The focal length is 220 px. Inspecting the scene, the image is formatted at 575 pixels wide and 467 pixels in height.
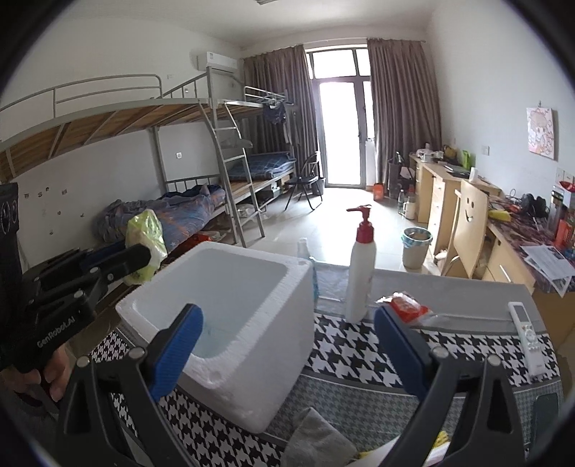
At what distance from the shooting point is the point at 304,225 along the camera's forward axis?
2.545 m

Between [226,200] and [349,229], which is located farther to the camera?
[349,229]

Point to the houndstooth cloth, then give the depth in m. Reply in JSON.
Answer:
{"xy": [359, 352], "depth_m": 0.299}

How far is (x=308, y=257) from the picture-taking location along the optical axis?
0.383 meters

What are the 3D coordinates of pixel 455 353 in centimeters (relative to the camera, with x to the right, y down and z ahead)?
(27.2, 17.5, 24.6)

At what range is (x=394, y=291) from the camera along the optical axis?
0.406 meters

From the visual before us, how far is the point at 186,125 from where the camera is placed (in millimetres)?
2493

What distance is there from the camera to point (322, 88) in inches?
121.45

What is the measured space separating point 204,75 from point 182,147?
1.214m

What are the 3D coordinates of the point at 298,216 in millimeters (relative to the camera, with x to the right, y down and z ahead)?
(136, -370, 2808)

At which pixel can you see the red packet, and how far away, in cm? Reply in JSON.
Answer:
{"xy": [406, 305], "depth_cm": 33.5}

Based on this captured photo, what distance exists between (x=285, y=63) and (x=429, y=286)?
4.090 metres

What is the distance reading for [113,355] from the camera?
0.295 m

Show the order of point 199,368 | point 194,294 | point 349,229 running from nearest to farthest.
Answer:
point 199,368, point 194,294, point 349,229

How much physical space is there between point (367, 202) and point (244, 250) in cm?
312.2

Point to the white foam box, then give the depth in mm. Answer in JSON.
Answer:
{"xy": [223, 309], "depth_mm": 326}

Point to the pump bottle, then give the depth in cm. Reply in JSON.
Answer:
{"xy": [361, 266], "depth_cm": 30.3}

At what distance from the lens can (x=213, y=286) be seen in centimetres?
31.7

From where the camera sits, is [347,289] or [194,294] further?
[347,289]

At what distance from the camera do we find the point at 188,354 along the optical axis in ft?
0.283

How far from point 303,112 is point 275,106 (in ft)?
2.981
